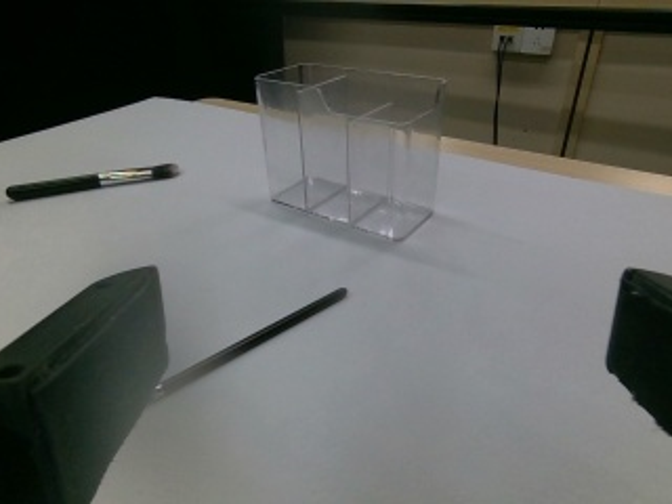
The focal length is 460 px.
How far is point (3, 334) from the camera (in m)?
0.25
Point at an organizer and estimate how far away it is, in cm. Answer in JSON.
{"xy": [349, 118], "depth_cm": 29.5}
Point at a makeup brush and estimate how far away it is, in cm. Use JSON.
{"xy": [38, 190], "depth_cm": 39.7}
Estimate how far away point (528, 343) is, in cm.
23.7
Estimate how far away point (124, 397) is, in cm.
7.4
